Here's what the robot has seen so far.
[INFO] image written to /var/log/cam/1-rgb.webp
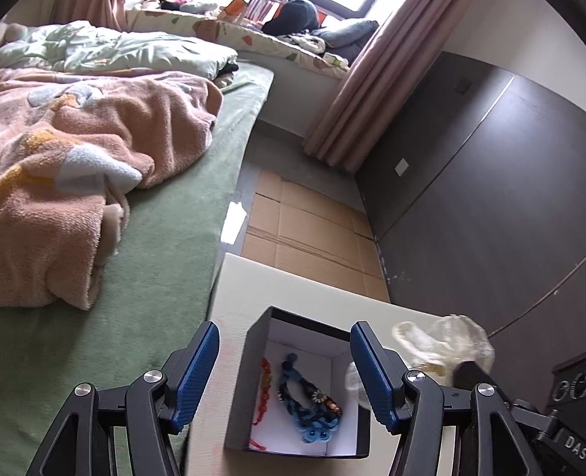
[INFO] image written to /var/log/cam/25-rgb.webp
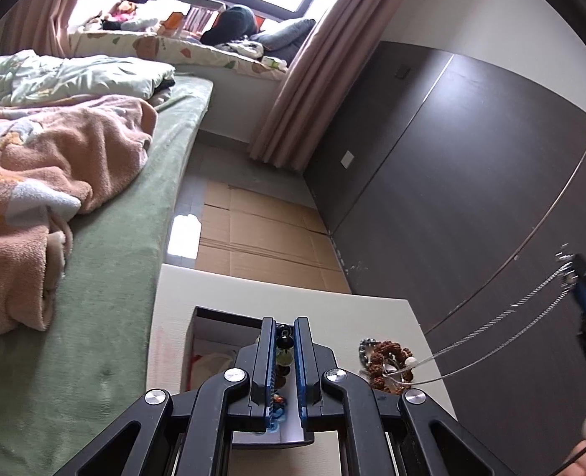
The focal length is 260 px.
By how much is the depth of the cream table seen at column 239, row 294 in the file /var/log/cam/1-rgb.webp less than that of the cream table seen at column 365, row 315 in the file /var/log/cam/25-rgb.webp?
11.9 cm

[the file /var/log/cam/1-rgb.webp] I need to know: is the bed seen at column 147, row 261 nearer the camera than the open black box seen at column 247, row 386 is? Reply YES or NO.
NO

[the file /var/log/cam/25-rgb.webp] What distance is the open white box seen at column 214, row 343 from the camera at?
23.5 cm

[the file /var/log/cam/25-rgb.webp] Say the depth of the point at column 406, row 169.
96.8 cm

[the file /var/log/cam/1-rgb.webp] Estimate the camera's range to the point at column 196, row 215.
30.3 cm

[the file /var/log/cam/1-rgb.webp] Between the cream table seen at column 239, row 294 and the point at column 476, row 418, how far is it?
23.7 cm

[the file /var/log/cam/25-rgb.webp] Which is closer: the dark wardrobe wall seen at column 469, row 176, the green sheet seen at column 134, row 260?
The green sheet

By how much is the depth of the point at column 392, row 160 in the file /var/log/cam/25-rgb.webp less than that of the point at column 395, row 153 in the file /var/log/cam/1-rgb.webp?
32.2 cm

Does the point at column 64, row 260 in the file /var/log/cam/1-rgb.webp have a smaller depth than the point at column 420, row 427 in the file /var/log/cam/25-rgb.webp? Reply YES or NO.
NO

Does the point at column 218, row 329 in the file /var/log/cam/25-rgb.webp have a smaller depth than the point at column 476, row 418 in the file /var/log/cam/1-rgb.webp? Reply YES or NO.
NO

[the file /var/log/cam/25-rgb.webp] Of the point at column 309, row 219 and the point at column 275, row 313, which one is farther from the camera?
The point at column 309, row 219

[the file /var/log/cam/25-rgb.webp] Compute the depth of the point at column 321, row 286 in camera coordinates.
105.7 cm

